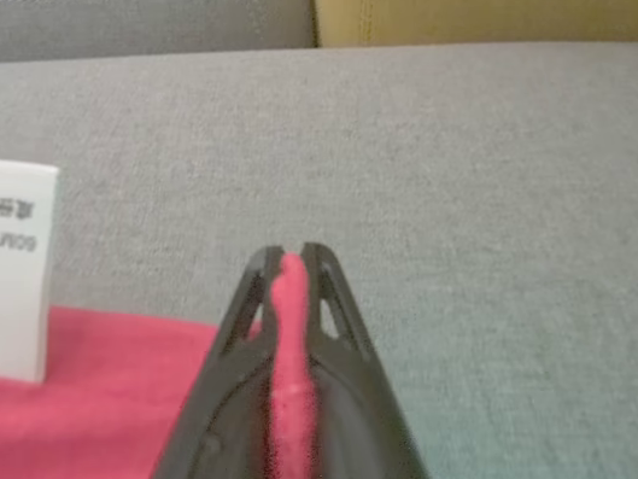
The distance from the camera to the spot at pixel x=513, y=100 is 262 mm.
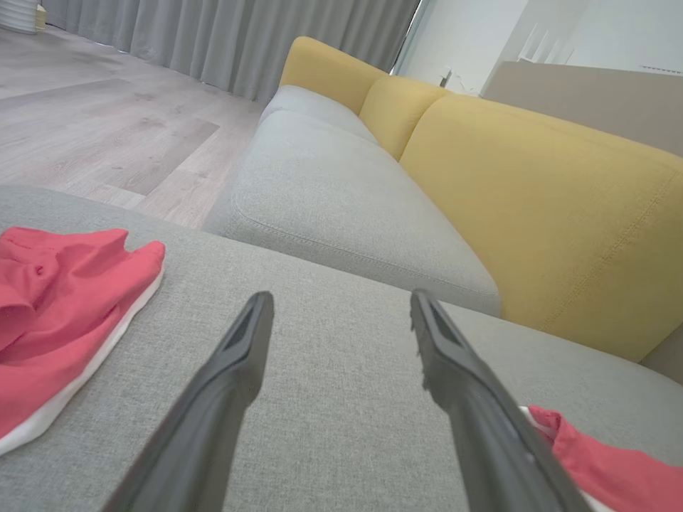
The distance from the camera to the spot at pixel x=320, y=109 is 1835 mm.
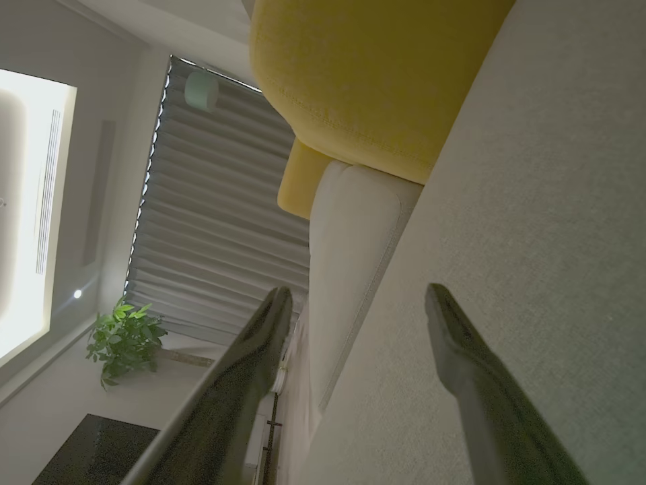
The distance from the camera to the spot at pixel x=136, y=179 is 3838 mm.
